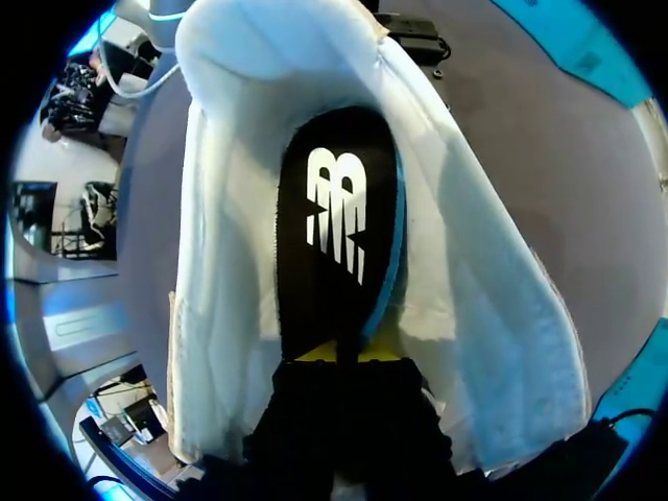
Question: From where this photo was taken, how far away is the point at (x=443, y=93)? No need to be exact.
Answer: 0.11 m

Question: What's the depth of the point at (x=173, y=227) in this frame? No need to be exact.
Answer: 0.16 m

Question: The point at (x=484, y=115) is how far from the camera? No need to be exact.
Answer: 0.11 m

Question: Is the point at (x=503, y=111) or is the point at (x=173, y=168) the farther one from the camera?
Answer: The point at (x=173, y=168)

